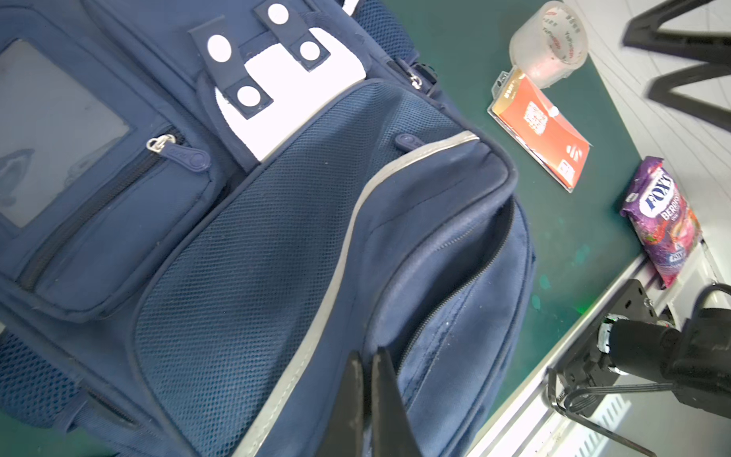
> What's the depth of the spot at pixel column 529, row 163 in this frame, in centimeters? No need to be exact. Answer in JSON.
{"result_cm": 37}
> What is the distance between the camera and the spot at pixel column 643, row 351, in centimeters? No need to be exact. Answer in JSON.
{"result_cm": 31}
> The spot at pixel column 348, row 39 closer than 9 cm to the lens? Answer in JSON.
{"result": false}
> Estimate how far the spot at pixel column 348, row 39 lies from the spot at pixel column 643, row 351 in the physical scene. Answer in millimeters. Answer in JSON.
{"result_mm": 441}
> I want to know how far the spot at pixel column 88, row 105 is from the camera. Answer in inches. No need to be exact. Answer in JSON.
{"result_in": 6}
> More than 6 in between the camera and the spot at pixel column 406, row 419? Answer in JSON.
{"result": false}
